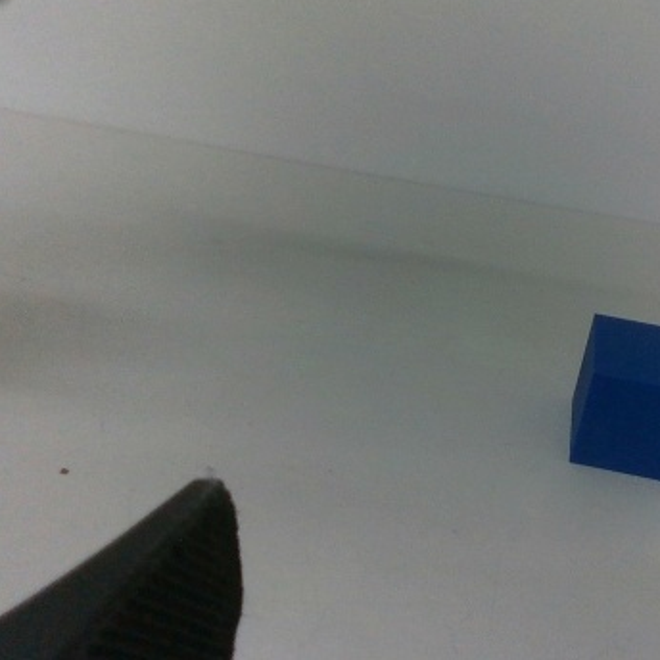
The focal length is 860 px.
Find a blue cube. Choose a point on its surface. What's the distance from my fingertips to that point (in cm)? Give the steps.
Where the fingertips would meet: at (499, 553), depth ≈ 11.9 cm
Blue cube: at (643, 380), depth ≈ 35.6 cm
Ahead = object depth - fingertip depth = 35.6 - 11.9 = 23.7 cm
Right of the fingertips ≈ 7.4 cm
Down from the fingertips ≈ -0.7 cm
Total distance = √(ahead² + right² + down²) = √(23.7² + 7.4² + (-0.7)²) = 24.8 cm
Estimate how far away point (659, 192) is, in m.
0.615
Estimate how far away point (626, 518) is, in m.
0.360
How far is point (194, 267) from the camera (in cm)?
48.7
